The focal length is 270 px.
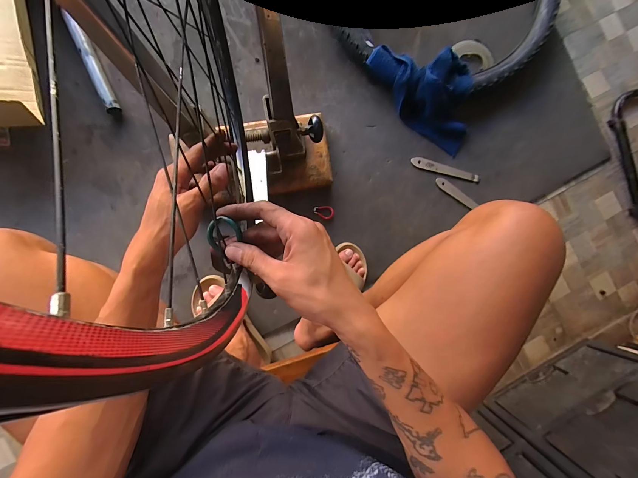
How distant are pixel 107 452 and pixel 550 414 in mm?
840

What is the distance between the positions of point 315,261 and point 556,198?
91.0 centimetres

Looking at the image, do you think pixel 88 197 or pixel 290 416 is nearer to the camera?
pixel 290 416

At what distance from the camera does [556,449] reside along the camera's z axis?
56.5 cm

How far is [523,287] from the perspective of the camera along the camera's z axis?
1.053 feet

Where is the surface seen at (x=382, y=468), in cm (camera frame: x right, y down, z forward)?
(6.5, 23.5, 27.8)

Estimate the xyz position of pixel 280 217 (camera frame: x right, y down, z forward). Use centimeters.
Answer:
(-3.5, -2.0, 24.8)

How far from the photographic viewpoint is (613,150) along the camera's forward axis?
2.606 feet

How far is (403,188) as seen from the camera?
75.3 cm

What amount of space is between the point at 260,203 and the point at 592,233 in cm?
102.3

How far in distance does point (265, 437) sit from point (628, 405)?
0.778 meters

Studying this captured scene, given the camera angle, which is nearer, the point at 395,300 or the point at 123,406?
the point at 123,406

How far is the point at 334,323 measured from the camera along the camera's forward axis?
0.237m

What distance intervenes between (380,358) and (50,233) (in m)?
0.859

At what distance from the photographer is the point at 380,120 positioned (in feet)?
2.442

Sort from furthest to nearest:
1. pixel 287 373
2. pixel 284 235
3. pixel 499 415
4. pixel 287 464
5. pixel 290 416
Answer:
1. pixel 499 415
2. pixel 287 373
3. pixel 290 416
4. pixel 287 464
5. pixel 284 235

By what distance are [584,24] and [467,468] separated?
1.186 meters

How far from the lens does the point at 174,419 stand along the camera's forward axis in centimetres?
34.4

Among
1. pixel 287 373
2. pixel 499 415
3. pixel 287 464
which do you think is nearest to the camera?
pixel 287 464

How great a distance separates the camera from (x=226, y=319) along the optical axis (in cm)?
18.3

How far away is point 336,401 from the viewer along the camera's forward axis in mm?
391

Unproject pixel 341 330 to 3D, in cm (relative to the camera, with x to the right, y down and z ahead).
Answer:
(1.9, 8.0, 23.7)

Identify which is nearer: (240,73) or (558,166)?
(240,73)
